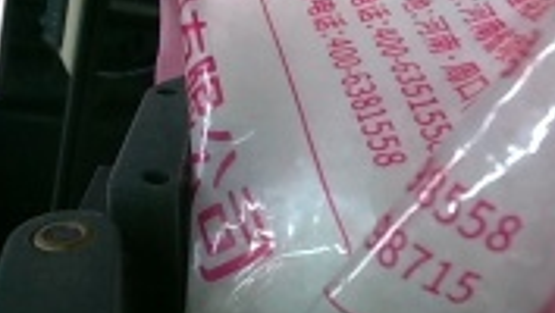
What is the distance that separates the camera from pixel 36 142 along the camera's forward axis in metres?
1.737

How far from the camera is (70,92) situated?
1.130 meters

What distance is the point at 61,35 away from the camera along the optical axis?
145.4cm

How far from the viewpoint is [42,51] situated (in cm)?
161.2

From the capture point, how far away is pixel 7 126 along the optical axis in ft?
5.609
